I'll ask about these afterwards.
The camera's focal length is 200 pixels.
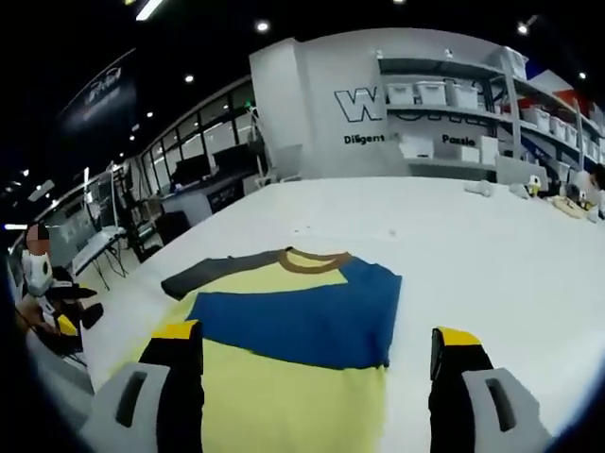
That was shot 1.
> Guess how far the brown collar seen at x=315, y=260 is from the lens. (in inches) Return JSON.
{"value_in": 14.3}
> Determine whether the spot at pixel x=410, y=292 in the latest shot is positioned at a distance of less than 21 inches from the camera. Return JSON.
{"value": true}
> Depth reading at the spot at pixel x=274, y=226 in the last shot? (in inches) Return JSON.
{"value_in": 21.7}
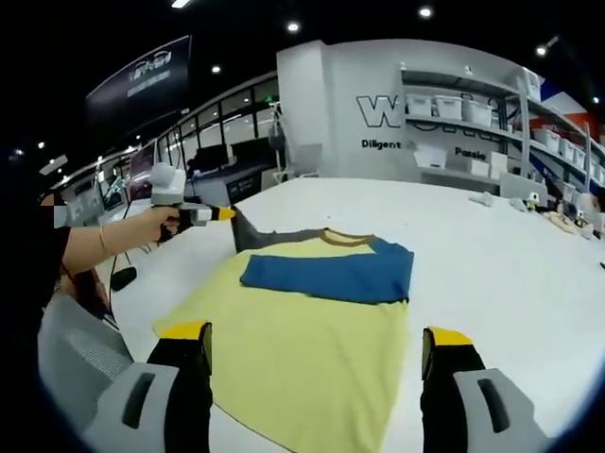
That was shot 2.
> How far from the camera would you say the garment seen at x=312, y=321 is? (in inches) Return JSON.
{"value_in": 10.2}
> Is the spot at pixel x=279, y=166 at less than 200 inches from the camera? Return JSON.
{"value": true}
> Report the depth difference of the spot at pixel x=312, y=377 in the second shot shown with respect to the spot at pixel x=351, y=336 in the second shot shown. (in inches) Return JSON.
{"value_in": -1.9}
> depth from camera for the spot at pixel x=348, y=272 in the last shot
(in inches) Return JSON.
{"value_in": 13.5}
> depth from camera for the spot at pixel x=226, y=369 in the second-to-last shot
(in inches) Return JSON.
{"value_in": 7.2}
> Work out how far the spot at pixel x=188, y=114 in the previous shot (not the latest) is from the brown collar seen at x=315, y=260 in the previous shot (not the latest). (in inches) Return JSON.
{"value_in": 185.6}
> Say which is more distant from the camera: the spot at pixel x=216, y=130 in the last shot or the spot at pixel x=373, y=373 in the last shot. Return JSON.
{"value": "spot at pixel x=216, y=130 in the last shot"}
